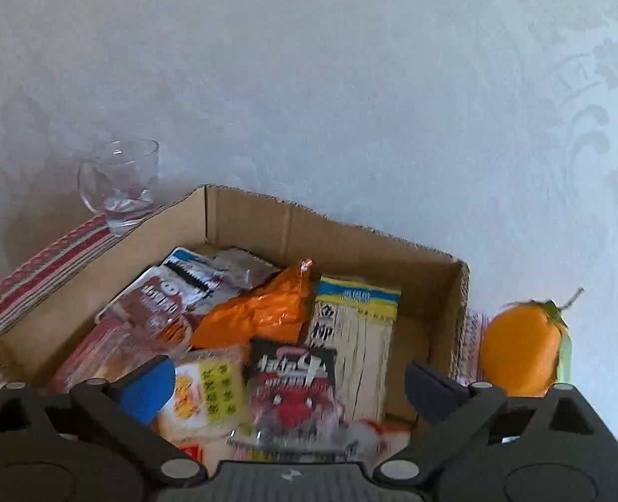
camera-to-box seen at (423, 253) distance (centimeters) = 29.6
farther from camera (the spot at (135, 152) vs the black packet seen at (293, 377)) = spot at (135, 152)
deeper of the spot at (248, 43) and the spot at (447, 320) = spot at (248, 43)
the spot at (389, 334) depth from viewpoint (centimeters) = 26.7
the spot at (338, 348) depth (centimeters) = 25.4
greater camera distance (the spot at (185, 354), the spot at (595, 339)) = spot at (595, 339)
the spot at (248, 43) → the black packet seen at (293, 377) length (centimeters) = 29.1
